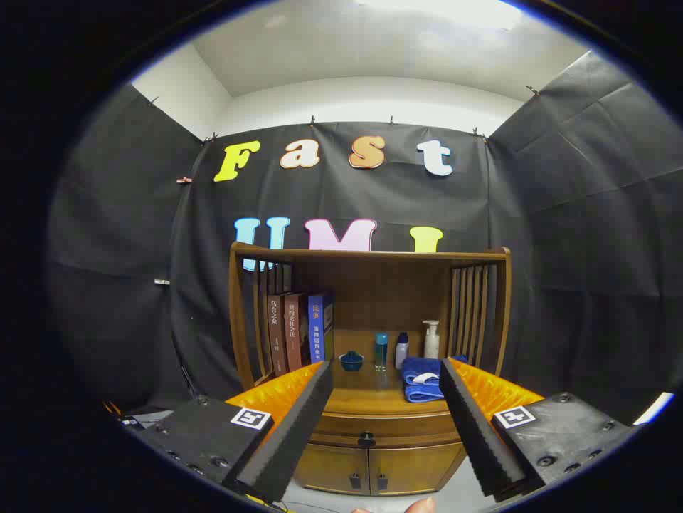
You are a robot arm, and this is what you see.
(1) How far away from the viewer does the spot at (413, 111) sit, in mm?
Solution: Approximately 1380 millimetres
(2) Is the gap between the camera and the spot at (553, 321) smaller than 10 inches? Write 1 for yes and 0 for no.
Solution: 0
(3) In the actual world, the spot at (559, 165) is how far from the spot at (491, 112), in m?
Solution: Approximately 1.247 metres
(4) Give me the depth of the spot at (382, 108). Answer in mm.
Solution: Approximately 1412 millimetres
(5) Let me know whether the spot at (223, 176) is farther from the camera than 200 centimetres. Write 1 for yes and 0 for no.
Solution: 0
